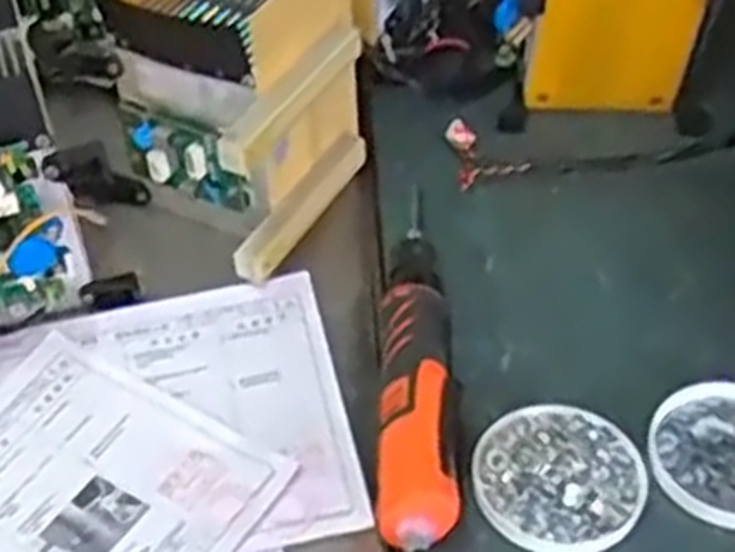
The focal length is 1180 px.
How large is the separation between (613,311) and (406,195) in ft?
0.59

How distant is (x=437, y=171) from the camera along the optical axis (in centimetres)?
93.3

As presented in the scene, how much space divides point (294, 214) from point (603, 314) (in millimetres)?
230

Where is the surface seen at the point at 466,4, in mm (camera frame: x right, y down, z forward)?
(84, -233, 1030)

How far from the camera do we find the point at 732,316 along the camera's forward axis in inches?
32.97

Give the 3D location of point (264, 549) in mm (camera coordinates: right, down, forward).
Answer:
(-59, 156, 662)

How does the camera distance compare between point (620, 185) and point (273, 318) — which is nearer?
point (273, 318)

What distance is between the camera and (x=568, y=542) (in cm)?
67.2

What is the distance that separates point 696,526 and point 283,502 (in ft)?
0.80

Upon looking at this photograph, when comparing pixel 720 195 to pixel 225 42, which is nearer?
pixel 225 42

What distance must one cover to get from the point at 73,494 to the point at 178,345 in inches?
5.11

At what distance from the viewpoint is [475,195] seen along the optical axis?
920mm

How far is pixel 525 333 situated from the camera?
0.83 metres

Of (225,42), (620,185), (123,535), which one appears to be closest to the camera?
(123,535)

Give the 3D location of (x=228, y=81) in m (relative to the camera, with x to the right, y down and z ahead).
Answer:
(-0.091, -0.127, 0.772)

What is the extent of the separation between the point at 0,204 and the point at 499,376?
343mm

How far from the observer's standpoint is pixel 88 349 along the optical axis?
0.78 meters

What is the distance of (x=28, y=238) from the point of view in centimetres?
72.4

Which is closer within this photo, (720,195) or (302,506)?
(302,506)

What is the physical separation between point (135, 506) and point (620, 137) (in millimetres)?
504

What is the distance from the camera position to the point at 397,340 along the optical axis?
764 millimetres

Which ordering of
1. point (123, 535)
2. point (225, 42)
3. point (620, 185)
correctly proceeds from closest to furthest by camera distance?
point (123, 535), point (225, 42), point (620, 185)

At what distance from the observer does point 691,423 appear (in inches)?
29.40
